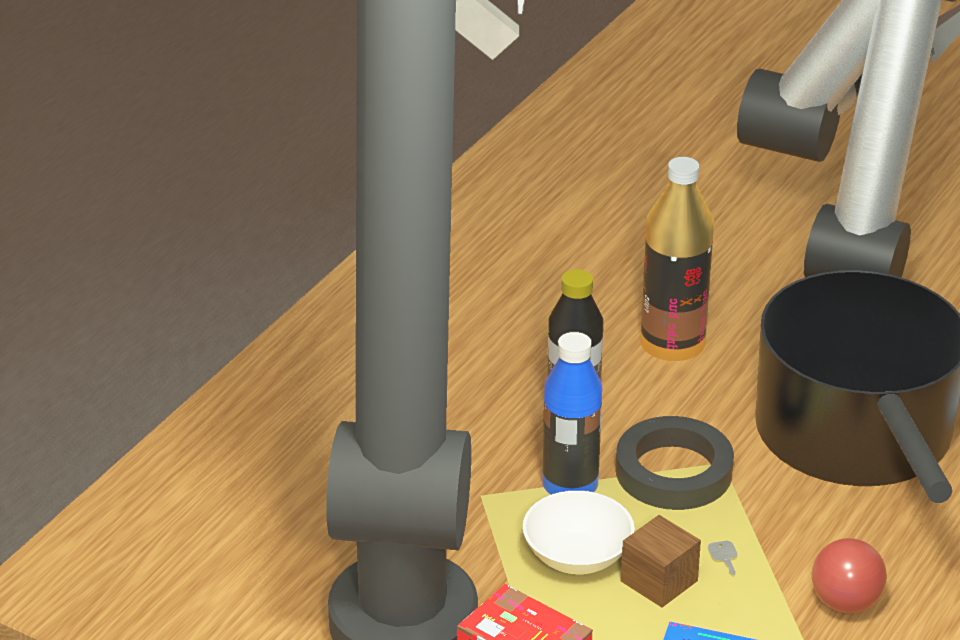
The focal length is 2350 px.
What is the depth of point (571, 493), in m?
2.190
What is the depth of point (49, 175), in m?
4.355
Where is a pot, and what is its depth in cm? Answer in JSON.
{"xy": [860, 353], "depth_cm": 239.4}
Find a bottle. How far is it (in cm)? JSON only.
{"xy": [677, 267], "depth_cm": 234.1}
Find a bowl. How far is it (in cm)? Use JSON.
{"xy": [577, 531], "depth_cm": 219.1}
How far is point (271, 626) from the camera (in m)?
2.095
